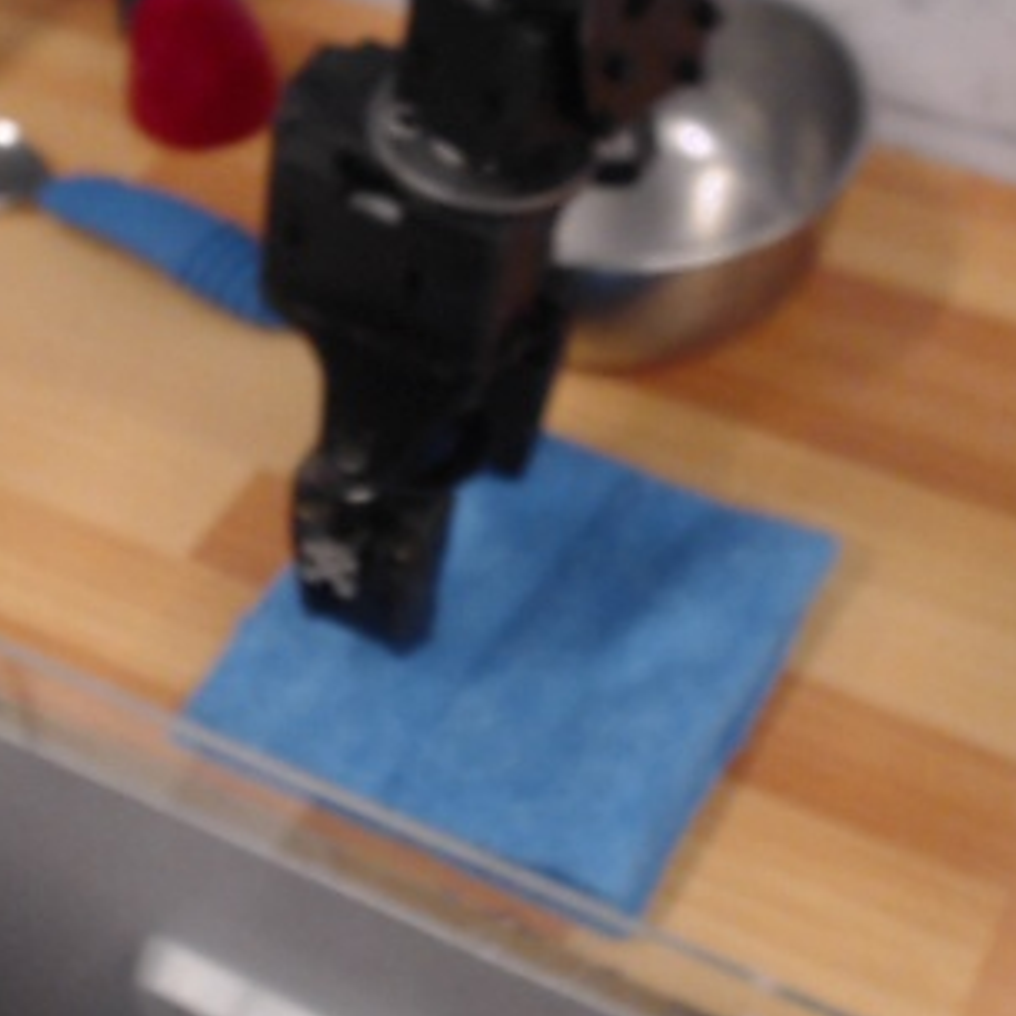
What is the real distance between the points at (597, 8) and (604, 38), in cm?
0.8
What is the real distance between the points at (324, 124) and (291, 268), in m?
0.036
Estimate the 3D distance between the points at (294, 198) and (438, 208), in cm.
2.9
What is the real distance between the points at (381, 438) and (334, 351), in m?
0.023
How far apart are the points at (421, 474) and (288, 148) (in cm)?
7.1
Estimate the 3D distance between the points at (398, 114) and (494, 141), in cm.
2.2
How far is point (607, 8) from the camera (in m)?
0.322
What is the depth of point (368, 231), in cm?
36.7
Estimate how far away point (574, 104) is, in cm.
34.5
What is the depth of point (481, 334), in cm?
37.3
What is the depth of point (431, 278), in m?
0.369
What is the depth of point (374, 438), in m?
0.363
